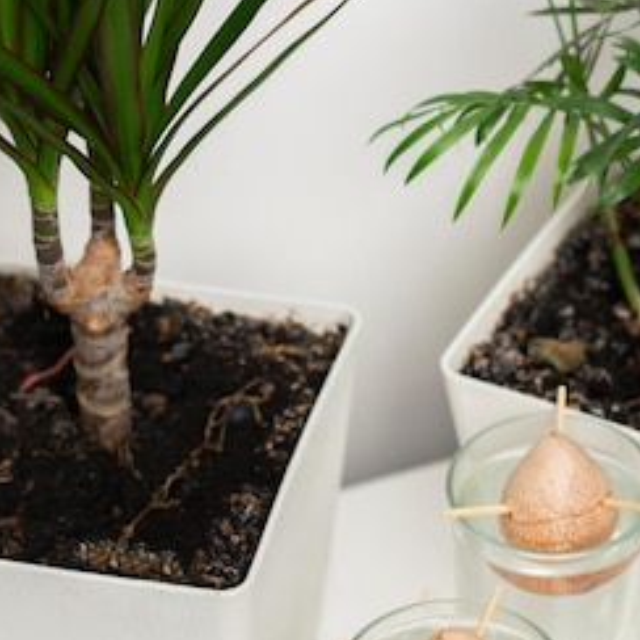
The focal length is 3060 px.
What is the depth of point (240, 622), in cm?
85.1
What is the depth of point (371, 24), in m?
0.937
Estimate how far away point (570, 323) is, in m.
0.936
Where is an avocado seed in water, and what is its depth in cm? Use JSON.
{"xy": [557, 499], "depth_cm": 84.7}
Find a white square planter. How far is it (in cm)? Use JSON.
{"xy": [103, 636], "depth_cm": 86.0}
